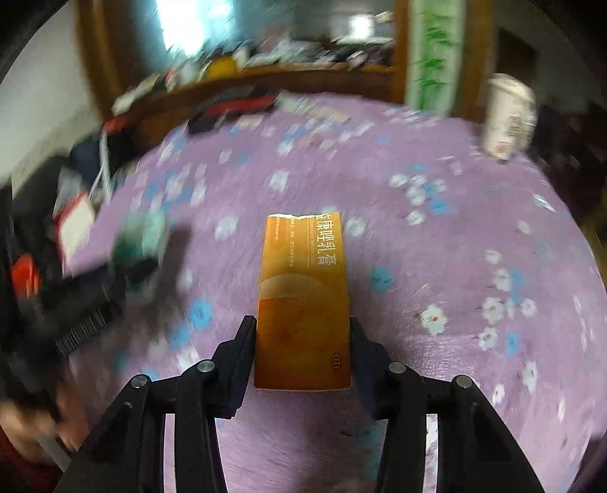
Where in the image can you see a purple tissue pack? Can't see any purple tissue pack
